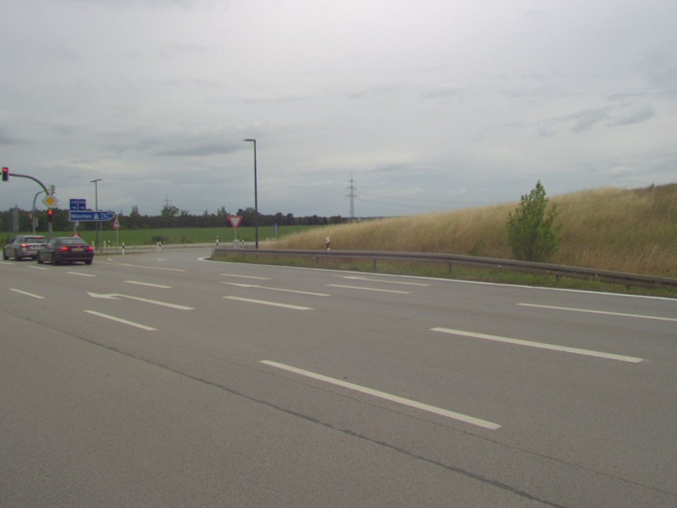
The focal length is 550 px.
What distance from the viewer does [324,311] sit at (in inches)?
416

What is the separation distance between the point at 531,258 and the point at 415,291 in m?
6.99

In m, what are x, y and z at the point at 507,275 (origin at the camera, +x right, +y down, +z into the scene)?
(5.95, 0.73, 19.59)

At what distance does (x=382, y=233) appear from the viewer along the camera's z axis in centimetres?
3097

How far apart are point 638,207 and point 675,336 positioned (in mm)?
24055

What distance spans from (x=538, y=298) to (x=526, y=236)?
675 centimetres

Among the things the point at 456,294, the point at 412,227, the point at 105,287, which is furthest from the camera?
the point at 412,227

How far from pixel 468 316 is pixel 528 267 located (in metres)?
7.53

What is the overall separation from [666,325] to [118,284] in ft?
47.3

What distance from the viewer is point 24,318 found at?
10.0 meters

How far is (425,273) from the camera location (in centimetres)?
1993

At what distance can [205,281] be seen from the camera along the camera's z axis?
1806cm

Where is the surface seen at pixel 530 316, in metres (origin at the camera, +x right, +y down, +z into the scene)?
(3.36, 1.05, 9.80)

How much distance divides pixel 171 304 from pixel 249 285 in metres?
4.48

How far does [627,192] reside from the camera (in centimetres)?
3514

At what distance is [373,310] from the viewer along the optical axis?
10.7 m

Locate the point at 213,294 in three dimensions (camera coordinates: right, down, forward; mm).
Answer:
(-3086, 977, 13747)

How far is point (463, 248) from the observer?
81.1 ft

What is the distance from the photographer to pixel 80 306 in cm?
1187

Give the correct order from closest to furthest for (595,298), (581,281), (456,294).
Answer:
(595,298), (456,294), (581,281)

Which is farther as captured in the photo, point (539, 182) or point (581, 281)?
point (539, 182)

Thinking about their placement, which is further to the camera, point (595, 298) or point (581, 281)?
point (581, 281)

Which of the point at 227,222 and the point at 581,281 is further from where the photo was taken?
the point at 227,222
